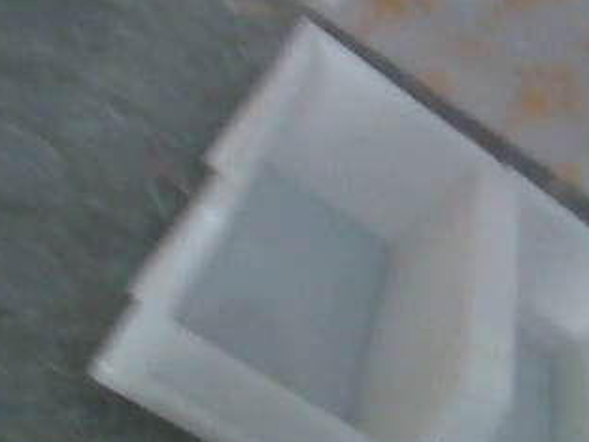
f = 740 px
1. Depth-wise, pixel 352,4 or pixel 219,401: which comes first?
pixel 219,401
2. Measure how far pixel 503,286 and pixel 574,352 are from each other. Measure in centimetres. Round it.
14
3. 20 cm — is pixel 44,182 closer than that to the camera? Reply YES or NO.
NO
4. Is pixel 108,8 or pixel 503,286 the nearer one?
pixel 503,286
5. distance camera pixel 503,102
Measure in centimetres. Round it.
58
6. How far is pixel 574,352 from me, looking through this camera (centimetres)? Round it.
42
